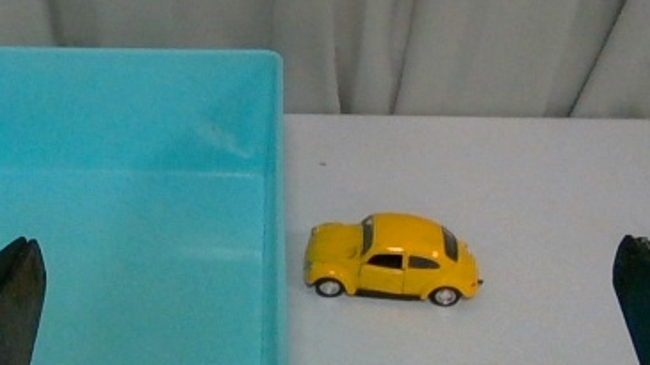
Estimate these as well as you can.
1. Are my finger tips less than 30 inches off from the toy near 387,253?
yes
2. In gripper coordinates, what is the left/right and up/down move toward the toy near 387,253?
2.6 inches to the right, 8.1 inches down
